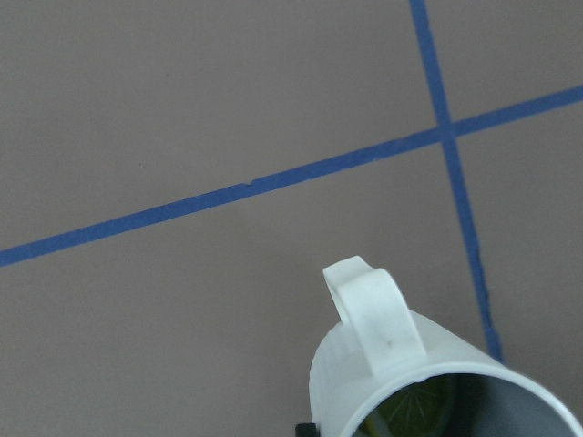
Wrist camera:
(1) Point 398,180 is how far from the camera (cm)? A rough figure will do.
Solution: 28 centimeters.
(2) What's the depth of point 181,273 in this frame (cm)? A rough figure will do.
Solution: 28 centimeters.
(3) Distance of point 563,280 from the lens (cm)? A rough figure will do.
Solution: 29 centimeters.
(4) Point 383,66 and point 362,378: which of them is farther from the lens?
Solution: Point 383,66.
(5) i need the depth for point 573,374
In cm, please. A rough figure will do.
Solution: 29 centimeters.
